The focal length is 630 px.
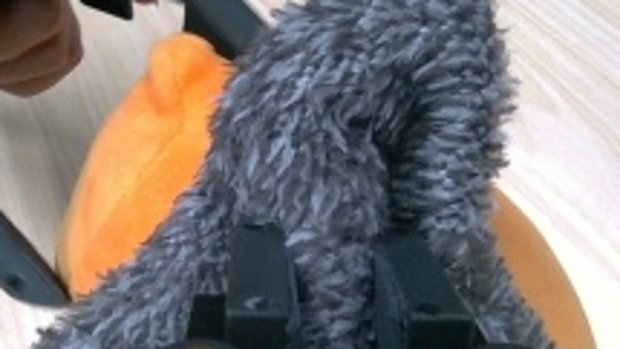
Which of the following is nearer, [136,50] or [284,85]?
[284,85]

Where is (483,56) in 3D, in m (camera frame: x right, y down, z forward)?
(0.026, -0.018, 0.098)

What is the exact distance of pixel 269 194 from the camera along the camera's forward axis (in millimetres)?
90

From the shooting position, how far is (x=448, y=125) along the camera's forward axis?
0.311 feet

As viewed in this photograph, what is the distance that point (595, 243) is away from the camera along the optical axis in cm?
23.5

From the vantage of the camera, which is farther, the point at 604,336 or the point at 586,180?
the point at 586,180

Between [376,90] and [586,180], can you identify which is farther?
[586,180]

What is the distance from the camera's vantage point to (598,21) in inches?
12.26

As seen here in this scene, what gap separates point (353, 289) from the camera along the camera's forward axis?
0.282 ft

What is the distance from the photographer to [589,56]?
0.297m

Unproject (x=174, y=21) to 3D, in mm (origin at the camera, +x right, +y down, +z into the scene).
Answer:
(-75, -83, 345)

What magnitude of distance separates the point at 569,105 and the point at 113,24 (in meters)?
0.238

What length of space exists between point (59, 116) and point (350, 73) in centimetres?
25.1

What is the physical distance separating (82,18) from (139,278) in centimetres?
30.1

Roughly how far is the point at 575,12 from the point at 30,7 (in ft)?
0.822

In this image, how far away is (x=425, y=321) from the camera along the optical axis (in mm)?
70

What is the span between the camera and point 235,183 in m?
0.093

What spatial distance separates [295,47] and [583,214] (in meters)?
0.185

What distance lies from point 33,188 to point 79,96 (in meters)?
0.060

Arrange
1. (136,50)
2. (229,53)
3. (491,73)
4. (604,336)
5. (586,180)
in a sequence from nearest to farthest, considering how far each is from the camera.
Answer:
(491,73)
(229,53)
(604,336)
(586,180)
(136,50)

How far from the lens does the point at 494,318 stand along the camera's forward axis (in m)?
0.096

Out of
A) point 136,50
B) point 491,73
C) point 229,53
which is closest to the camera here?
point 491,73

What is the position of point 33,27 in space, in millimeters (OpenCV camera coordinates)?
(-83, -44, 184)
